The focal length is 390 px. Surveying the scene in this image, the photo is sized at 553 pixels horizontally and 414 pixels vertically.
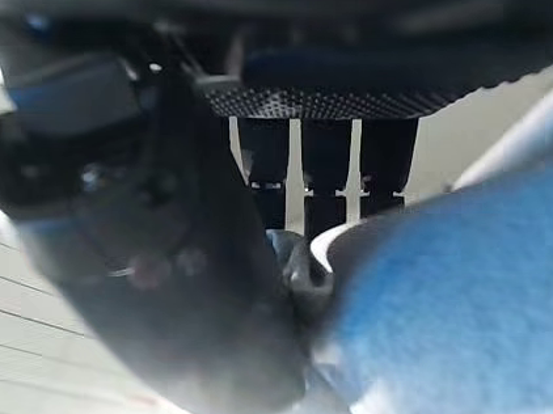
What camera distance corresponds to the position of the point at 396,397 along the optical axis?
6.2 centimetres

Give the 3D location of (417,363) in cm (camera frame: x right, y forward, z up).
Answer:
(2.3, 6.0, -2.5)

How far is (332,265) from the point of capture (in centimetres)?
7.9

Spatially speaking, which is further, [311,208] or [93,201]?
[311,208]

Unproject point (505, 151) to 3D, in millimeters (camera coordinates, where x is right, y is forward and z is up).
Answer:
(50, 86, 12)

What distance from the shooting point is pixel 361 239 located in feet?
0.251

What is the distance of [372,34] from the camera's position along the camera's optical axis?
2.30 inches

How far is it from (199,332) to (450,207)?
0.157 ft

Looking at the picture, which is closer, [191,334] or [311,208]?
[191,334]

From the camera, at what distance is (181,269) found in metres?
0.061

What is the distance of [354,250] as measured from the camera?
0.250ft

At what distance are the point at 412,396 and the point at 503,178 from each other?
3.7cm

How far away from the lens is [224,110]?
0.091 metres

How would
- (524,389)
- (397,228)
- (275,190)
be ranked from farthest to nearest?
(275,190)
(397,228)
(524,389)

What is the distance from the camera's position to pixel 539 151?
2.90 inches

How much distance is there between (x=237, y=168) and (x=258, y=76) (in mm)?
15

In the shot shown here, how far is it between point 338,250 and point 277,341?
2.2 centimetres
